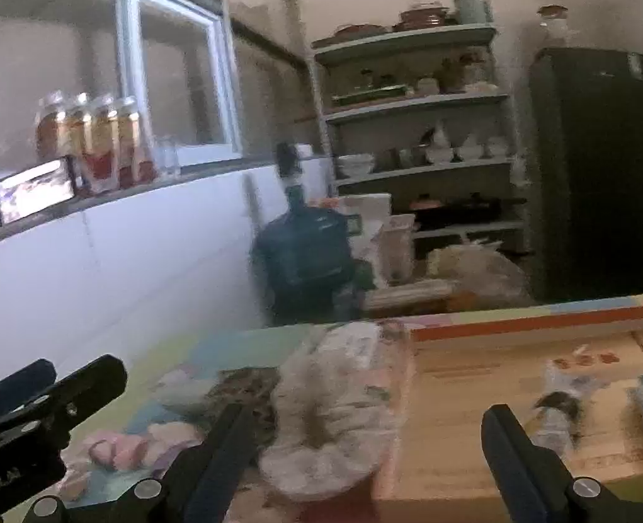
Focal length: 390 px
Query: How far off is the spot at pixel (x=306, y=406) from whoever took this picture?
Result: Around 25.3 cm.
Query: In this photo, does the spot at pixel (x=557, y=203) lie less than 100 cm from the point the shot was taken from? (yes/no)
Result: No.
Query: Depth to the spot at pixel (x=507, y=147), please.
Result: Around 178.3 cm.
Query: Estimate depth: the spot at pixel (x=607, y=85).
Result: Around 133.0 cm.
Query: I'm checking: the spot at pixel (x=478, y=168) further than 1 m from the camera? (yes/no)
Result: Yes.
